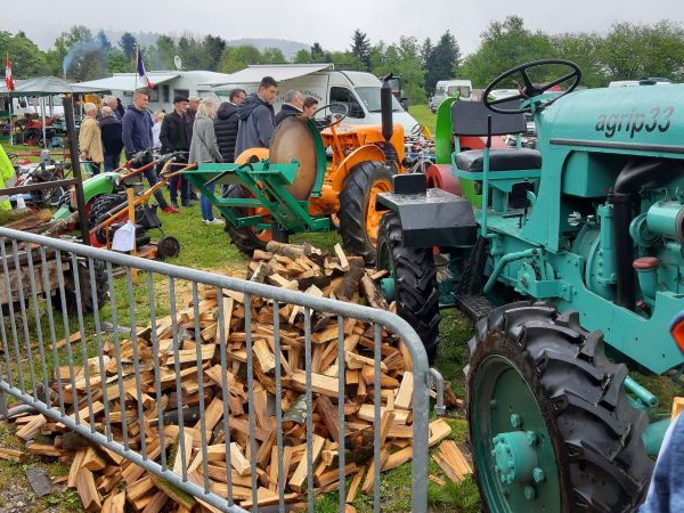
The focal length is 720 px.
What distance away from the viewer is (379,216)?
8182 millimetres

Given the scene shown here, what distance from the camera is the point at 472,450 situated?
3.30 m

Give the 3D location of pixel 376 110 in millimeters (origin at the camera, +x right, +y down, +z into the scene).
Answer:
(956, -4051, 20037)

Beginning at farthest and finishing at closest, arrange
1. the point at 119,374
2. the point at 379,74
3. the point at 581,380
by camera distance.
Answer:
the point at 379,74 > the point at 119,374 > the point at 581,380

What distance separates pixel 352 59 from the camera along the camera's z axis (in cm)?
7307

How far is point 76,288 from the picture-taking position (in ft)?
11.5

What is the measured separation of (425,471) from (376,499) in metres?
0.21

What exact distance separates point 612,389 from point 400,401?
1.77 metres

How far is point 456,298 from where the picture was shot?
5.13 metres

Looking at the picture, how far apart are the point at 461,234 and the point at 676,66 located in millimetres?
52643

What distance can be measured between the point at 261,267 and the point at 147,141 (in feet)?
24.1

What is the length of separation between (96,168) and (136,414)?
31.4ft

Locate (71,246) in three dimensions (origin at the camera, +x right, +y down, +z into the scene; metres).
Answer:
(-1.31, -0.05, 3.43)

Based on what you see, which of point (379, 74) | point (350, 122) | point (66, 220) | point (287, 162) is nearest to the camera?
point (66, 220)

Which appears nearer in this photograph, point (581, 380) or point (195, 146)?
point (581, 380)

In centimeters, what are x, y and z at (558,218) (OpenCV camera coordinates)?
(116, -20, 391)

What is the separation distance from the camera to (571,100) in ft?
12.5

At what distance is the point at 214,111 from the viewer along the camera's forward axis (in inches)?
429

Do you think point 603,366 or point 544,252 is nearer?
point 603,366

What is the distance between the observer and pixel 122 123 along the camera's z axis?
12.2 meters

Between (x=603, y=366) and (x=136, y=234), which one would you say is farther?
(x=136, y=234)

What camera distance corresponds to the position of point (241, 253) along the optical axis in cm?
904

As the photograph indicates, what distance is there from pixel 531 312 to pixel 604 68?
57315 mm
